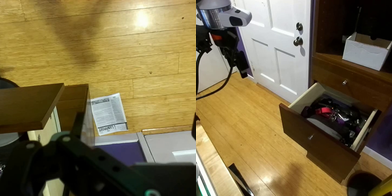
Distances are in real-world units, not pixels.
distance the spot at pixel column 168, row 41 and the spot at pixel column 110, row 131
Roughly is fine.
0.7 m

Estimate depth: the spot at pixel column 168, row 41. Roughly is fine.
1.2 m

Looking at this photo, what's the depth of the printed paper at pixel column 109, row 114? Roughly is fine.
1.4 m

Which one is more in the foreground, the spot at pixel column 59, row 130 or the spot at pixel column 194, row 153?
the spot at pixel column 59, row 130

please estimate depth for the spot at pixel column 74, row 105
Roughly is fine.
1.0 m

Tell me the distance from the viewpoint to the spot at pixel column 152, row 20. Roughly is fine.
1.2 m

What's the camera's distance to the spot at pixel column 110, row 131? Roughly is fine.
1.4 m

